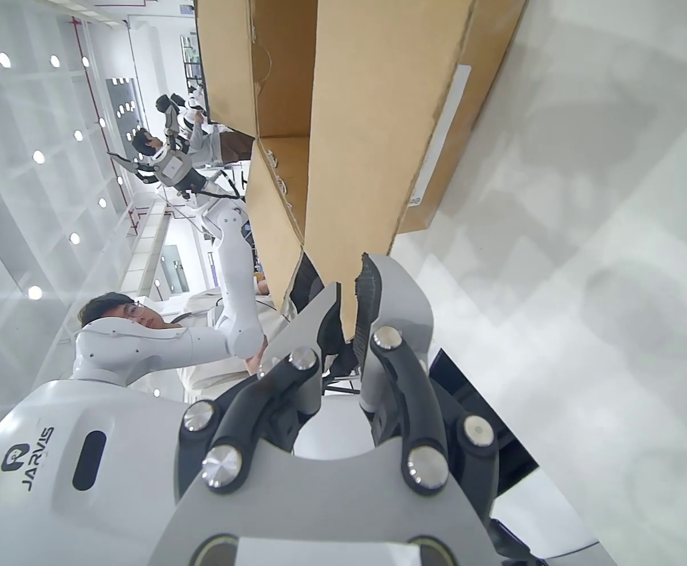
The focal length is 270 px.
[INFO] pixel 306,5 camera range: 13.6 inches
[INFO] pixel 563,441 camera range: 8.9 inches
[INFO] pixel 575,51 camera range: 6.3 inches
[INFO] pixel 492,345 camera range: 11.2 inches
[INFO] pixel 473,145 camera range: 10.0 inches
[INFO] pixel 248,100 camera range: 16.2 inches
